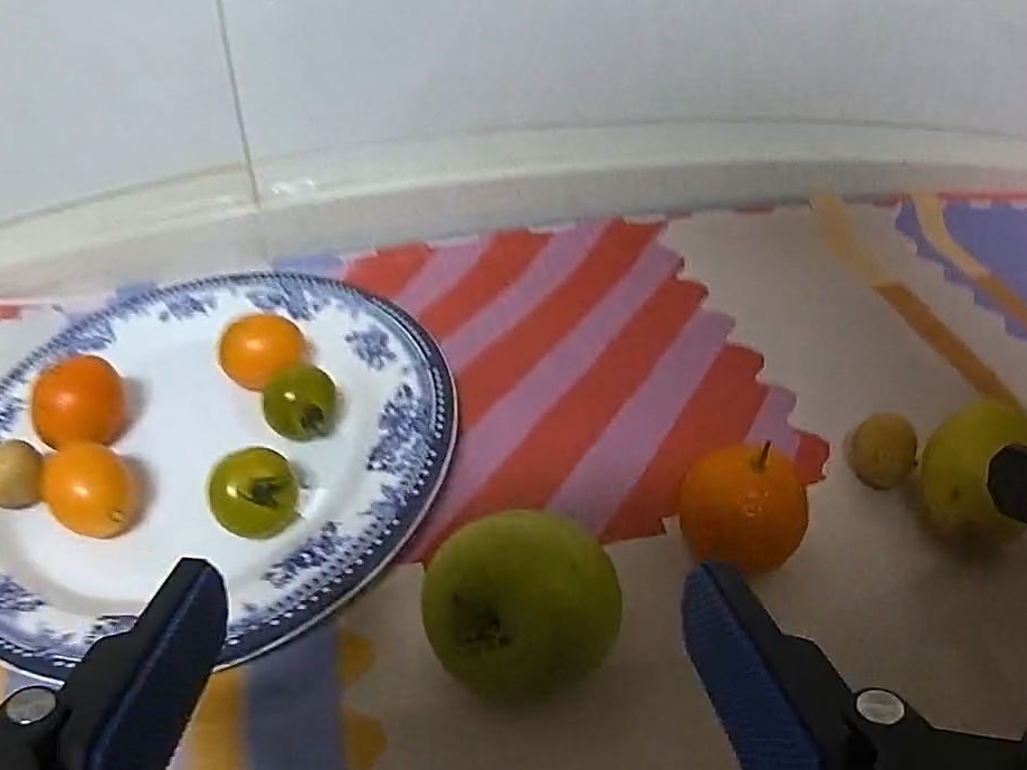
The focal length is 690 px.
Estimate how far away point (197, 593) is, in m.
0.099
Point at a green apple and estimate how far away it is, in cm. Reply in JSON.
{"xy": [521, 601], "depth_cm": 15.3}
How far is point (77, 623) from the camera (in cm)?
18.1
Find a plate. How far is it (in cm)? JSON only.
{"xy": [189, 408], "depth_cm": 26.8}
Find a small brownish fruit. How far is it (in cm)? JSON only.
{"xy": [884, 450], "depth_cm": 20.3}
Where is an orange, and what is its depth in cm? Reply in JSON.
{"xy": [744, 507], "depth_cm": 17.8}
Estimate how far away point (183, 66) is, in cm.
28.4
